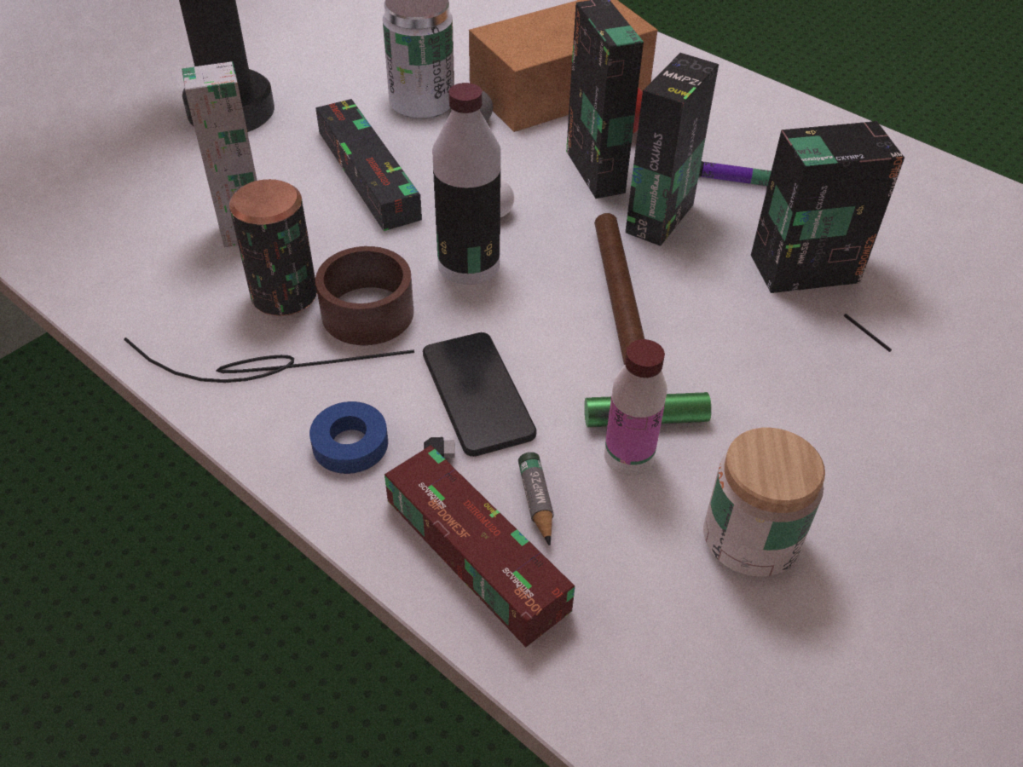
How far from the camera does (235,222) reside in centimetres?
92.4

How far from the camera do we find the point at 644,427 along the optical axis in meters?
0.824

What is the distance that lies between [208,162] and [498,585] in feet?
1.726

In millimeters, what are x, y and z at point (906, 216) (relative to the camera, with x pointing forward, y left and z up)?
(1124, -440, 186)

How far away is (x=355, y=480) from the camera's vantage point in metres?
0.863

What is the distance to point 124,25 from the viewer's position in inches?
54.70

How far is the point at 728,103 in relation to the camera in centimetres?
127.7

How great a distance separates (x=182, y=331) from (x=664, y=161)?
19.85 inches

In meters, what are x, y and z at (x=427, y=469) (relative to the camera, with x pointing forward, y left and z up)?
(0.824, 0.068, -0.070)

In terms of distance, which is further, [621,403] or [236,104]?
[236,104]

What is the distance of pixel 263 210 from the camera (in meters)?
0.917

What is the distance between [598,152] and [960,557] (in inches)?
21.62

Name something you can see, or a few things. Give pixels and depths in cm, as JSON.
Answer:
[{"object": "jar", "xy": [764, 501], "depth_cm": 73.4}]

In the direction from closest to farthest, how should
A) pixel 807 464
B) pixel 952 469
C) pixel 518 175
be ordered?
pixel 807 464 → pixel 952 469 → pixel 518 175

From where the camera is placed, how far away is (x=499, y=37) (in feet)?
3.997

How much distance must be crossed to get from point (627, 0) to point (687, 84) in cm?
213.9

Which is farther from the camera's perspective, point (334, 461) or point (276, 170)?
point (276, 170)

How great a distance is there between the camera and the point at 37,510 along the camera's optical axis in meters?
1.685
